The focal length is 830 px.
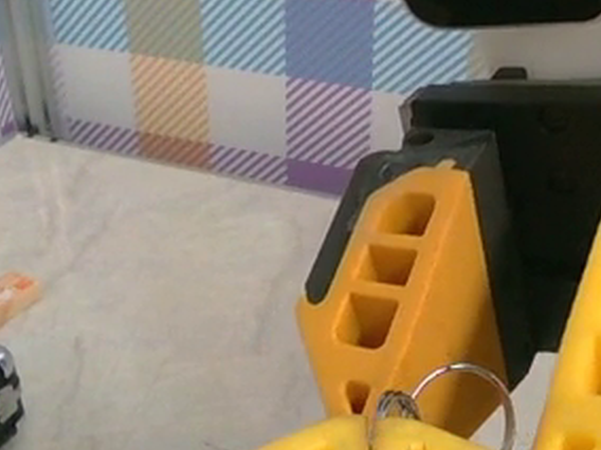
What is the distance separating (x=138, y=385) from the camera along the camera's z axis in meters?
0.559

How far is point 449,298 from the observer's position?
155 mm

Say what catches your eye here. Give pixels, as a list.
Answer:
- small silver split ring (443, 385)

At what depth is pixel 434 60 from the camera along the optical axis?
2.409 feet

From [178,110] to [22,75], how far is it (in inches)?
6.82

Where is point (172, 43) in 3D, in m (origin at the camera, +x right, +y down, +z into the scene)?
(-0.128, -0.184, 0.837)

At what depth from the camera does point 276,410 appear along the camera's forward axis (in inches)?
21.07

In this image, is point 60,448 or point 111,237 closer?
point 60,448

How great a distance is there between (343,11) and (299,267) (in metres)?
0.245

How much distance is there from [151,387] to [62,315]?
0.350ft

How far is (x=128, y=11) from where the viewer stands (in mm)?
839

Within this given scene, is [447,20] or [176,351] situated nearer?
[447,20]

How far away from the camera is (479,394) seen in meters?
0.170

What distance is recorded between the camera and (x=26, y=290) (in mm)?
627

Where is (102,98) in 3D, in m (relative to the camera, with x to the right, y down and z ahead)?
(-0.212, -0.138, 0.906)

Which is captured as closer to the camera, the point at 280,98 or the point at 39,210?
the point at 39,210

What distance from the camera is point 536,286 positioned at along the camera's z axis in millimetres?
190
